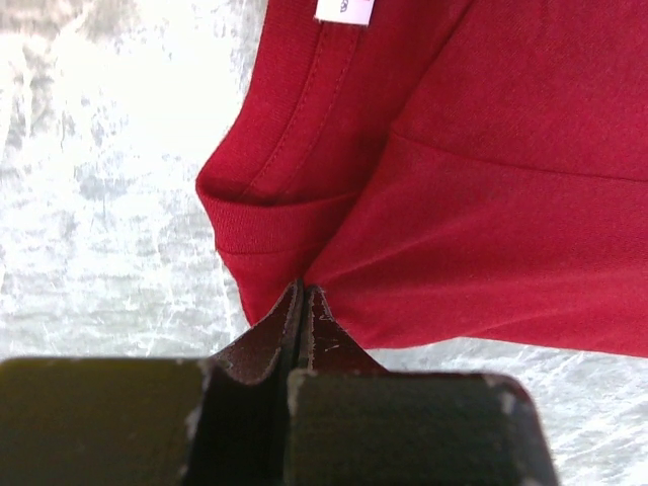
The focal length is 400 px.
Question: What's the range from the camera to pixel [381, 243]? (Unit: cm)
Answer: Roughly 14.3 centimetres.

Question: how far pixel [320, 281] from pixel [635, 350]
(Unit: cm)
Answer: Roughly 16.5 centimetres.

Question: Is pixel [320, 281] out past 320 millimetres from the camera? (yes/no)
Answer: No.

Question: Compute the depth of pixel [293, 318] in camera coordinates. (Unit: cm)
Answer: Roughly 10.7 centimetres.

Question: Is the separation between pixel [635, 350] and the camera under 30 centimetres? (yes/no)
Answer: Yes.

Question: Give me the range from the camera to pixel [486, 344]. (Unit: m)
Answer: Roughly 0.195 metres.

